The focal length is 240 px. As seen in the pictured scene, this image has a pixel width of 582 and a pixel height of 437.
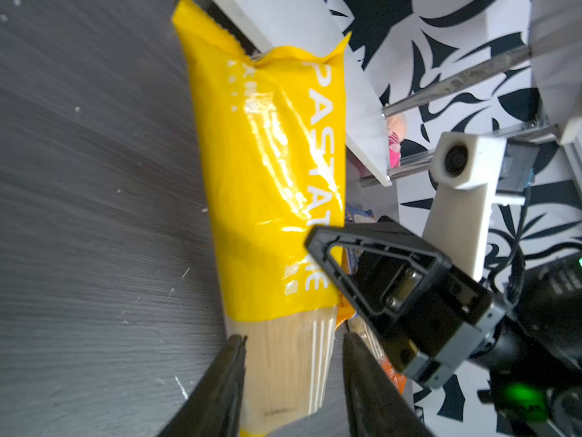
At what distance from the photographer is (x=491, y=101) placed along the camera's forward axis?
26.59 inches

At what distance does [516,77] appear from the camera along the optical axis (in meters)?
0.600

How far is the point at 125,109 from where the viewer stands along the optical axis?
19.5cm

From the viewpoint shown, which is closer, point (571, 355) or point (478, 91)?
point (571, 355)

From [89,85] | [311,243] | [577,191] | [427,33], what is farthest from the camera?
[577,191]

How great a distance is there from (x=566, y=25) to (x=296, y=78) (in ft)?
1.360

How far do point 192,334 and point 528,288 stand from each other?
0.851ft

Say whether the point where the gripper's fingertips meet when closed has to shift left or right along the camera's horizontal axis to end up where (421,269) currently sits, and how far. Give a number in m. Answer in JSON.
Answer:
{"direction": "right", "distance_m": 0.081}

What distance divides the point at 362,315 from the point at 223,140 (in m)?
0.131

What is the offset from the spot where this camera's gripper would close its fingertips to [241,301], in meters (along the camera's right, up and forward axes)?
(-0.031, -0.001, 0.060)

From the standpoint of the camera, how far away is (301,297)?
162mm

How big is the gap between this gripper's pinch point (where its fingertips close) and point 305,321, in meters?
0.075

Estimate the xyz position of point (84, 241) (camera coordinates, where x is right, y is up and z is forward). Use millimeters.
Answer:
(-138, -15, 165)

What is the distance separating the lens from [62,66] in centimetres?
16.6

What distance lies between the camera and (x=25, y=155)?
0.485 feet

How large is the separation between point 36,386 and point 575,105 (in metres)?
0.596

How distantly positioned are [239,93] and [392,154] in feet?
2.003

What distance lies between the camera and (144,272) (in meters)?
0.191

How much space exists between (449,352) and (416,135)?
815 millimetres

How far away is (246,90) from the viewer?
11.3 centimetres

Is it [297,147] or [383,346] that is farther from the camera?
[383,346]

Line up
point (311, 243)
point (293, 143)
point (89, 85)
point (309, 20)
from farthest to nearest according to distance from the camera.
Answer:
1. point (309, 20)
2. point (89, 85)
3. point (311, 243)
4. point (293, 143)

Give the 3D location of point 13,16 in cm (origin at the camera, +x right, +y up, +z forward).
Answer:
(-17.5, 11.9, 15.0)

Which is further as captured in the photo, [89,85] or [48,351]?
[89,85]

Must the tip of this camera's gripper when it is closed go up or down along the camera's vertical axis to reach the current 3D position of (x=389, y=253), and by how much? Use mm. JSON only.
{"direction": "up", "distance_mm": 27}

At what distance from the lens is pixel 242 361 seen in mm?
90

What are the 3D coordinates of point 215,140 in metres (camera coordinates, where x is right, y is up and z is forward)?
(-0.037, 0.036, 0.119)
